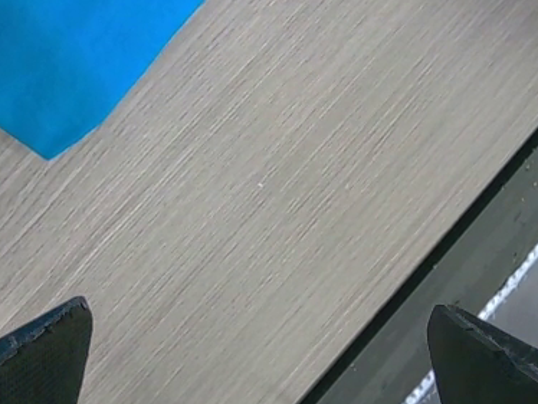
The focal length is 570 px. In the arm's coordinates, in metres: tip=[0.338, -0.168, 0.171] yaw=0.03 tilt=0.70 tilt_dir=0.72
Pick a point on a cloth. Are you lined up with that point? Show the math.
Cloth: at (30, 2)
Spot straight below the gripper: (85, 155)
Gap right in the picture ≈ -0.014 m
Gap up in the picture ≈ 0.068 m
Picture right, in the arm's axes = (cos(yaw), sin(yaw)) = (cos(0.03), sin(0.03)) = (1.000, 0.030)
Picture up, in the arm's axes = (-sin(yaw), cos(yaw)) = (-0.030, 1.000)
Move = gap right × picture right + gap up × picture up = -0.014 × (1.000, 0.030) + 0.068 × (-0.030, 1.000) = (-0.016, 0.068) m
New position = tip + move = (0.338, -0.168) + (-0.016, 0.068) = (0.322, -0.100) m
Length of the move = √((-0.016)² + 0.068²) = 0.070 m
Lined up (within 0.02 m)? 0.070 ≥ 0.02, so no
